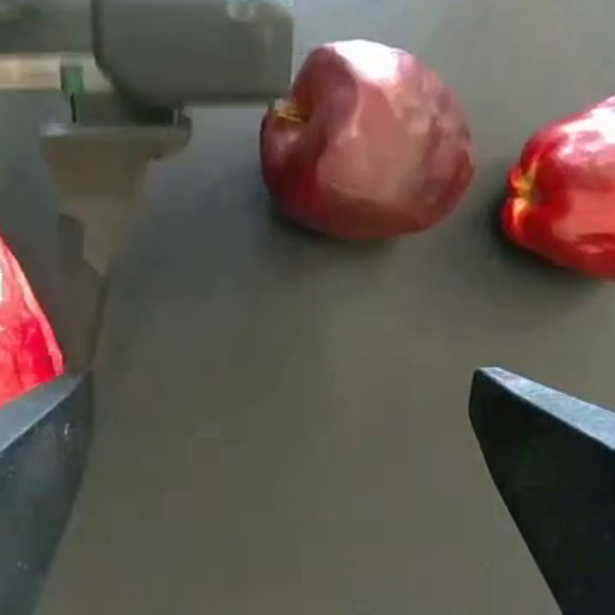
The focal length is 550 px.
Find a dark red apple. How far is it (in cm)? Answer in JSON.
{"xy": [363, 135], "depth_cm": 18.4}
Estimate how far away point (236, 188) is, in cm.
24.0
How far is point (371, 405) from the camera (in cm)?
23.4
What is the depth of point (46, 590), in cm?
20.4
